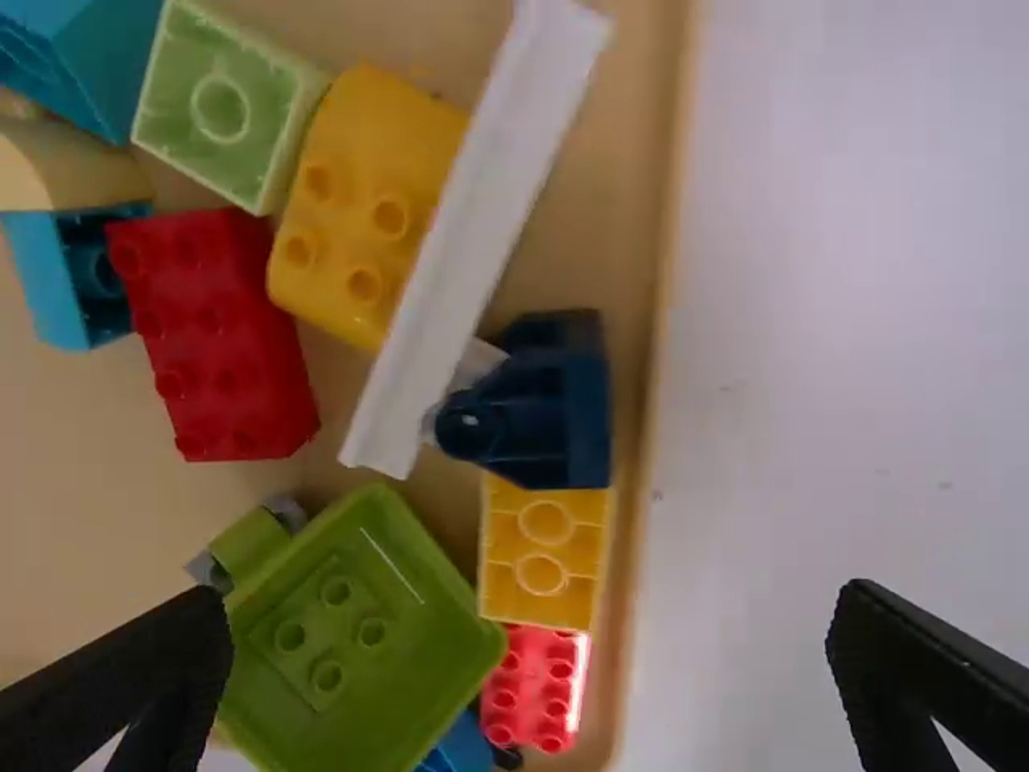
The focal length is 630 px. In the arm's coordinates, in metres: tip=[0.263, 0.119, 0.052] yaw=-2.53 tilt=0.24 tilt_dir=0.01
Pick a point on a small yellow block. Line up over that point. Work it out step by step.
Small yellow block: pixel (545, 555)
Spot straight below the gripper: (572, 482)
Error right in the picture ≈ -0.008 m
Error up in the picture ≈ -0.027 m
Picture right, in the arm's axes = (cos(yaw), sin(yaw)) = (cos(-2.53), sin(-2.53)) = (-0.819, -0.574)
Picture up, in the arm's axes = (-sin(yaw), cos(yaw)) = (0.574, -0.819)
Move = error right * picture right + error up * picture up = -0.008 * (-0.819, -0.574) + (-0.027) * (0.574, -0.819) = (-0.009, 0.027) m
New position = tip + move = (0.263, 0.119) + (-0.009, 0.027) = (0.254, 0.146) m
Length of the move = sqrt((-0.009)^2 + 0.027^2) = 0.028 m
Already lined up (within 0.02 m)? 0.028 >= 0.02, so no
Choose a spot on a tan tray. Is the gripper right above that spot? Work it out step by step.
Tan tray: pixel (81, 517)
Spot straight below the gripper: (572, 482)
Error right in the picture ≈ -0.175 m
Error up in the picture ≈ -0.046 m
Picture right, in the arm's axes = (cos(yaw), sin(yaw)) = (cos(-2.53), sin(-2.53)) = (-0.819, -0.574)
Picture up, in the arm's axes = (-sin(yaw), cos(yaw)) = (0.574, -0.819)
Move = error right * picture right + error up * picture up = -0.175 * (-0.819, -0.574) + (-0.046) * (0.574, -0.819) = (0.117, 0.138) m
New position = tip + move = (0.263, 0.119) + (0.117, 0.138) = (0.380, 0.257) m
Length of the move = sqrt(0.117^2 + 0.138^2) = 0.181 m
Lined up (within 0.02 m)? 0.181 >= 0.02, so no
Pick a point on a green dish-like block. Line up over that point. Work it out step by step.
Green dish-like block: pixel (354, 628)
Spot straight below the gripper: (572, 482)
Error right in the picture ≈ -0.059 m
Error up in the picture ≈ -0.050 m
Picture right, in the arm's axes = (cos(yaw), sin(yaw)) = (cos(-2.53), sin(-2.53)) = (-0.819, -0.574)
Picture up, in the arm's axes = (-sin(yaw), cos(yaw)) = (0.574, -0.819)
Move = error right * picture right + error up * picture up = -0.059 * (-0.819, -0.574) + (-0.050) * (0.574, -0.819) = (0.020, 0.075) m
New position = tip + move = (0.263, 0.119) + (0.020, 0.075) = (0.283, 0.194) m
Length of the move = sqrt(0.020^2 + 0.075^2) = 0.078 m
Already lined up (within 0.02 m)? 0.078 >= 0.02, so no
